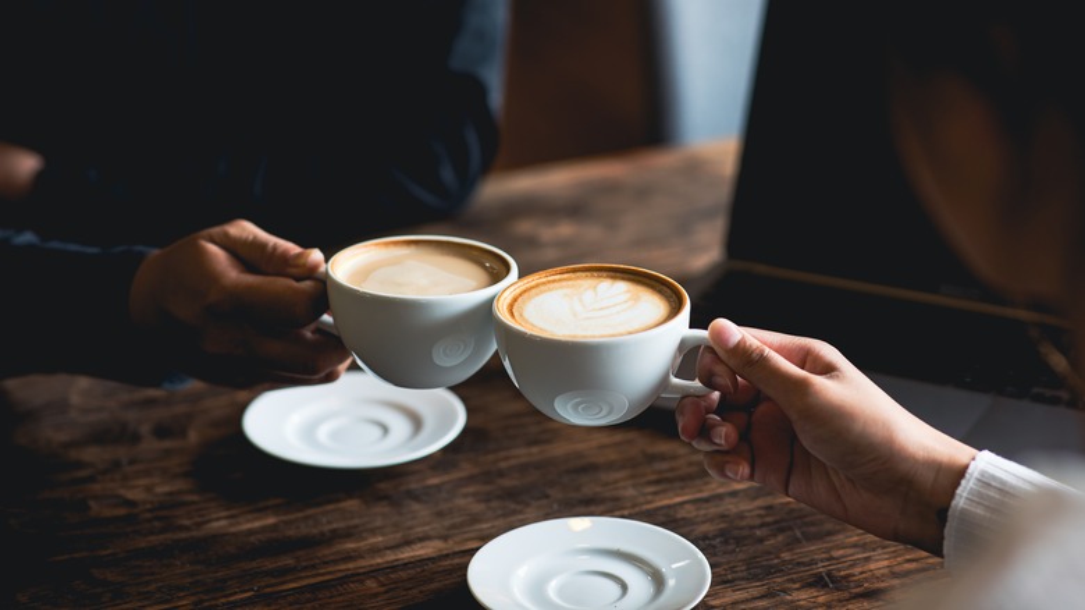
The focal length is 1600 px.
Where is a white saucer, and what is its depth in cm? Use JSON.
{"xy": [352, 421], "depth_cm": 104.0}
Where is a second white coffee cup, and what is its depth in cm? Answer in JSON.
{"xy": [594, 340], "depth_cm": 79.6}
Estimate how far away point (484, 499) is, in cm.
95.0
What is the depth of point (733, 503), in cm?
94.1
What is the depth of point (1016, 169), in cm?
70.2
